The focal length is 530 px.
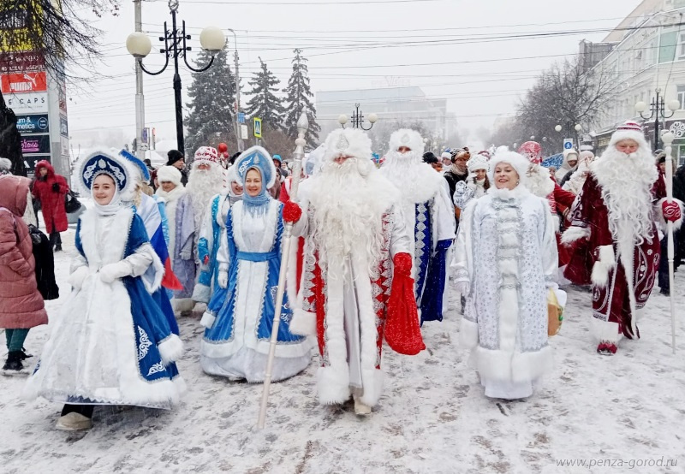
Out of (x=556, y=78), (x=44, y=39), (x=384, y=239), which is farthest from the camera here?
(x=556, y=78)

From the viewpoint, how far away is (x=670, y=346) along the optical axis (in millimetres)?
5691

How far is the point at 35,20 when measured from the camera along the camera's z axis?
33.9 ft

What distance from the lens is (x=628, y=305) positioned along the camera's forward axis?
5.57 meters

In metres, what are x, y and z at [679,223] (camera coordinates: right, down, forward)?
(3.77, -0.15, 5.88)

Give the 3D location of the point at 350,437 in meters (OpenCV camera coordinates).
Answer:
(0.06, 1.47, 3.84)

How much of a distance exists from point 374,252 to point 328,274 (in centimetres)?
39

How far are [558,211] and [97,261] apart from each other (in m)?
6.60

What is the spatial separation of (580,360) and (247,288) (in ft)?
11.3

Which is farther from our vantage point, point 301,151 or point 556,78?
point 556,78

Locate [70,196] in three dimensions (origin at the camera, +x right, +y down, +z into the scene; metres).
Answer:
(-5.85, -0.88, 11.31)

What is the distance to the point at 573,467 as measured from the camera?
3.38 metres

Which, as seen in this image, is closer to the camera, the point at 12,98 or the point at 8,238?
the point at 8,238

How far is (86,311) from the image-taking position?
381cm

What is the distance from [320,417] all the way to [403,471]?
99 cm

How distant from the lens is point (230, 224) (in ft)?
17.0

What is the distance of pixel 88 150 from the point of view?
3.99 metres

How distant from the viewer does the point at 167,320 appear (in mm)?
4430

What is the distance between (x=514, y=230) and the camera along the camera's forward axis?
4.36 metres

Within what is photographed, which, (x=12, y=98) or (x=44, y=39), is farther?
(x=12, y=98)

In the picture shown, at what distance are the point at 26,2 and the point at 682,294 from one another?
41.4 ft

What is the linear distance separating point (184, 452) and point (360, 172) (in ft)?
7.86

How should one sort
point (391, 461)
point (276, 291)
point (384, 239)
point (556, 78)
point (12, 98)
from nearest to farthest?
point (391, 461) < point (384, 239) < point (276, 291) < point (12, 98) < point (556, 78)
